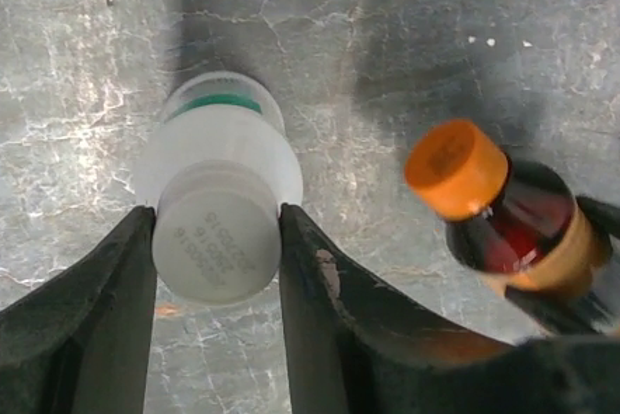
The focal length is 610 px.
The true width of the orange cap at (456, 167) is 3.0 centimetres.
The image puts the orange cap at (456, 167) at a depth of 18.4 centimetres.
In camera coordinates, the white bottle at (216, 173) has a depth of 14.1 centimetres.
